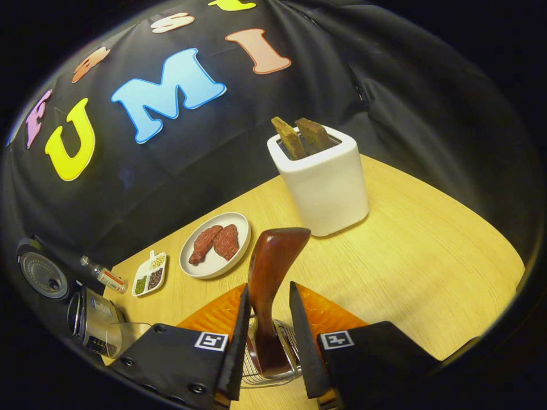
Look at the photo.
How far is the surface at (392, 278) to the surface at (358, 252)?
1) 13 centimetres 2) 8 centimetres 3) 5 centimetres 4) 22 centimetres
2

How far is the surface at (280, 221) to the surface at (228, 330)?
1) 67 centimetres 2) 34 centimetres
2

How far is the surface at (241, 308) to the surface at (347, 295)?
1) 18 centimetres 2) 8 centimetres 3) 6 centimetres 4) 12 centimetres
1

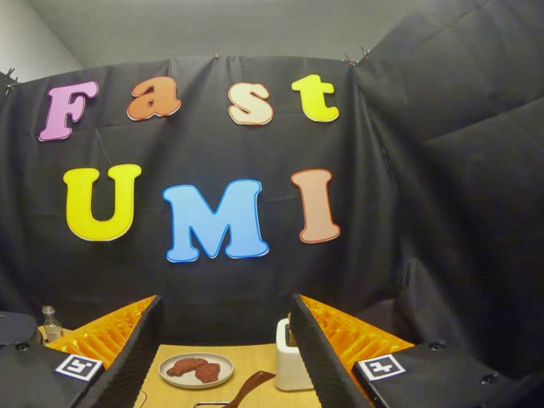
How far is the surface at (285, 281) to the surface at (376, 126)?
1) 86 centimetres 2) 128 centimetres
1

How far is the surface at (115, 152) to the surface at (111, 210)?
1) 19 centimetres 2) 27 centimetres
2

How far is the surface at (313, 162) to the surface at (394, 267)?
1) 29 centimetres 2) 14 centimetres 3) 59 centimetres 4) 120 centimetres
3

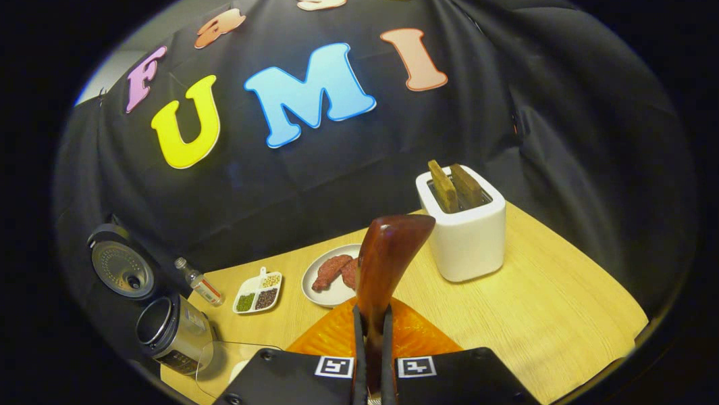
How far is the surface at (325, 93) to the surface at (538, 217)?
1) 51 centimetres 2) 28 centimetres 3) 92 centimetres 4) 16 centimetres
3

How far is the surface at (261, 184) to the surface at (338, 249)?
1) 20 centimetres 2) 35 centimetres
2

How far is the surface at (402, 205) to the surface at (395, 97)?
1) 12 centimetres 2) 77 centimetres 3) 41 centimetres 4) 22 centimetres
3

